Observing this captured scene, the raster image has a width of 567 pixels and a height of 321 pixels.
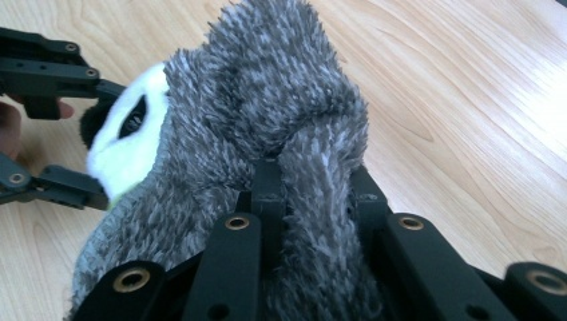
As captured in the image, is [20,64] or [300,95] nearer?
[300,95]

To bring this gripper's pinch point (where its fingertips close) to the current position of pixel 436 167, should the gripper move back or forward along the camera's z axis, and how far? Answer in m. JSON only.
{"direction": "forward", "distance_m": 0.108}

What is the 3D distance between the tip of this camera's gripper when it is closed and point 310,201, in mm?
35

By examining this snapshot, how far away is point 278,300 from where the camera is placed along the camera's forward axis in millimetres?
75

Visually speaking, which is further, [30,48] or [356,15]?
[356,15]

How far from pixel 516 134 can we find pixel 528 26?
0.11 meters

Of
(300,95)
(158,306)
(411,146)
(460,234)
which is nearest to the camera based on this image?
(158,306)

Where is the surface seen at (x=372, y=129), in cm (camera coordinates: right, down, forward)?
(7.2, -2.5, 23.4)

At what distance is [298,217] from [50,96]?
0.641 ft

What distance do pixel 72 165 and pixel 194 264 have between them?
232 millimetres

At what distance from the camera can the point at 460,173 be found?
0.22 meters

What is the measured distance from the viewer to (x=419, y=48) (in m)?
0.26

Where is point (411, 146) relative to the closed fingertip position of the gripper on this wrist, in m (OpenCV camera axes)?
(0.092, -0.017, 0.115)

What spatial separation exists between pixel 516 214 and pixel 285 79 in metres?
0.21

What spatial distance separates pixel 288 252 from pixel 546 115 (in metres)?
0.26

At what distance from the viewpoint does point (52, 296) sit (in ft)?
0.68

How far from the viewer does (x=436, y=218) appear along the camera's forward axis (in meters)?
0.21

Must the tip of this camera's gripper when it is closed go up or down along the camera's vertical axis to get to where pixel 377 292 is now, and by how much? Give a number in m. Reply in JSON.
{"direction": "down", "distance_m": 0.026}

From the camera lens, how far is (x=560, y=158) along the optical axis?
0.22 metres

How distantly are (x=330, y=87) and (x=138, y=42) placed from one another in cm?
25.8

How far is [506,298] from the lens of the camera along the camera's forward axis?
57mm

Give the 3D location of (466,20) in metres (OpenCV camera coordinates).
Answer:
(0.167, -0.127, 0.262)

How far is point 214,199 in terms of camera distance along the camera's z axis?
0.10m

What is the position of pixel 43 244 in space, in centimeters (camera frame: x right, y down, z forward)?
(-18.2, 6.4, 22.0)

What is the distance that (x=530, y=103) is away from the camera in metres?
0.23

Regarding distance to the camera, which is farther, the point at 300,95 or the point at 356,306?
the point at 300,95

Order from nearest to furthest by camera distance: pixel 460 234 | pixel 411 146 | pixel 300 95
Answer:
pixel 300 95 < pixel 460 234 < pixel 411 146
